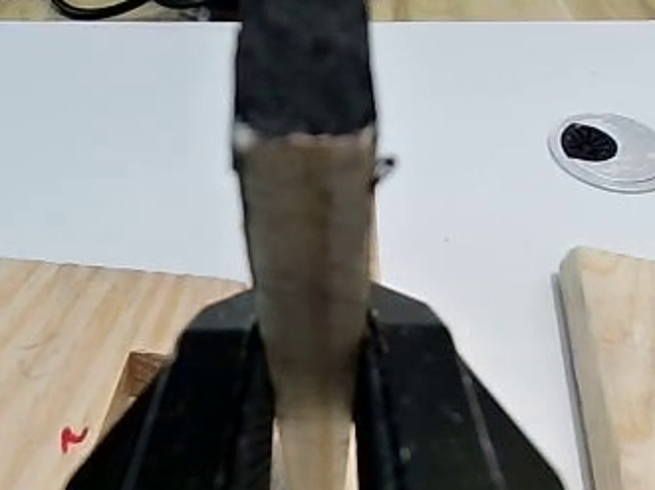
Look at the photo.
Input: What's the camera depth reading for the round grommet at column 614, row 147? Measure in centimeters. A rough figure will do.
Output: 30 centimeters
Input: Tell which is farther away: the wooden leg at column 306, row 229 or pixel column 419, row 306.
Output: pixel column 419, row 306
Input: How far from the wooden leg at column 306, row 229 is the round grommet at column 614, row 147? Measure in centimeters. A rough figure will do.
Output: 28 centimeters
